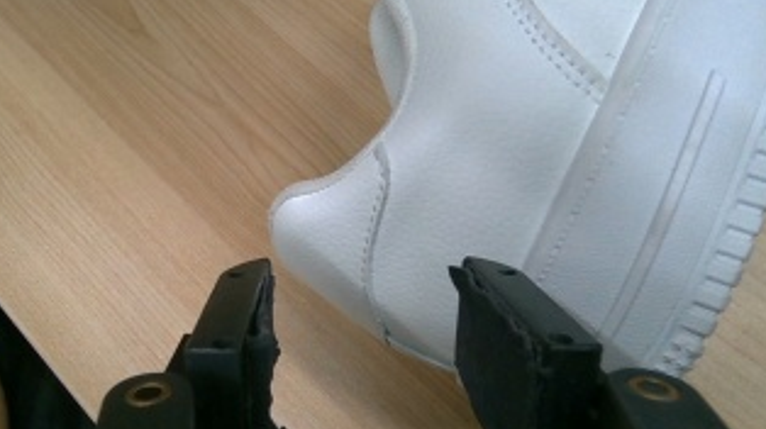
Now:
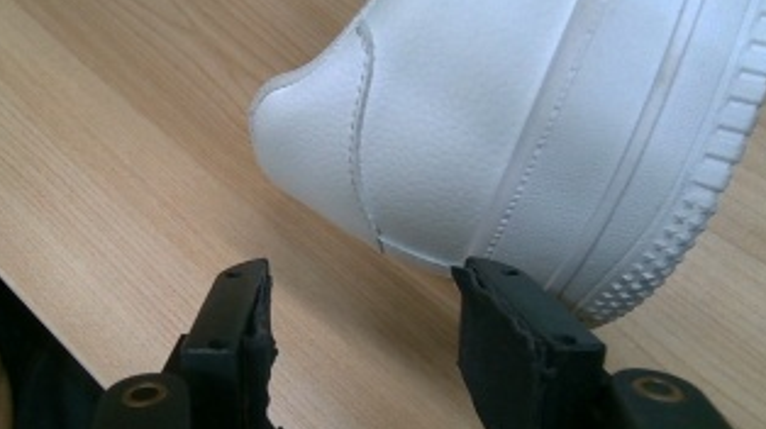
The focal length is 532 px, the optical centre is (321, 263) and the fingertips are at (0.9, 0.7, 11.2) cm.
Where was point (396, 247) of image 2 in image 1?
[402, 347]
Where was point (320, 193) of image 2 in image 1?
[334, 291]
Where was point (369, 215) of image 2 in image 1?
[378, 319]
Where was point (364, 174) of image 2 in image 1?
[375, 283]
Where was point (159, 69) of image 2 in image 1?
[183, 138]
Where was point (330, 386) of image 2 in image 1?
out of view
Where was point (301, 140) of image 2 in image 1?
[317, 245]
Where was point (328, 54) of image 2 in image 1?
[346, 172]
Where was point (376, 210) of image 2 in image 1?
[385, 315]
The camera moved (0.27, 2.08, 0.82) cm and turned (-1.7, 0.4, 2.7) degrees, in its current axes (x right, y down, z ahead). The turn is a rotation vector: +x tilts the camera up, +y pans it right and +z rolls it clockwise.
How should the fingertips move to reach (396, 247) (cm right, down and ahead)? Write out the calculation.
Match in image 1: (402, 347)
Lens distortion: small
Corrected for the turn = (402, 347) rotated by (1.7, -0.4, -2.7) degrees = (401, 327)
Parallax in y = 327 - 247 = 80 px
Pixels from centre = 327 - 263 = 64 px
Depth = (focal length * move down - pixels from centre * move ahead) / parallax = (532 * 2.08 - 64 * 0.82) / 80 = (1106.56 - 52.48) / 80 = 1054.08 / 80 = 13.2 cm
Right of the camera = (x - centre x) * depth / focal length = (396 - 321) * 13.2 / 532 = 1.9 cm
Down from the camera = (y - centre y) * depth / focal length = (247 - 263) * 13.2 / 532 = -0.4 cm
From the fingertips = (right, down, depth) - fingertips = (1.9, -0.4, 13.2) - (0.9, 0.7, 11.2) = (1.0, -1.1, 2.0) cm
Would closing now pinch that exact spot? no
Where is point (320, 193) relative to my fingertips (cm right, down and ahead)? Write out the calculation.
Match in image 1: (334, 291)
Lens distortion: small
Corrected for the turn = (334, 291) rotated by (1.7, -0.4, -2.7) degrees = (331, 275)
Parallax in y = 275 - 193 = 82 px
Pixels from centre = 275 - 263 = 12 px
Depth = (focal length * move down - pixels from centre * move ahead) / parallax = (532 * 2.08 - 12 * 0.82) / 82 = (1106.56 - 9.84) / 82 = 1096.72 / 82 = 13.4 cm
Right of the camera = (x - centre x) * depth / focal length = (320 - 321) * 13.4 / 532 = 0.0 cm
Down from the camera = (y - centre y) * depth / focal length = (193 - 263) * 13.4 / 532 = -1.8 cm
From the fingertips = (right, down, depth) - fingertips = (0.0, -1.8, 13.4) - (0.9, 0.7, 11.2) = (-0.9, -2.5, 2.2) cm
Would closing now pinch that exact spot? no
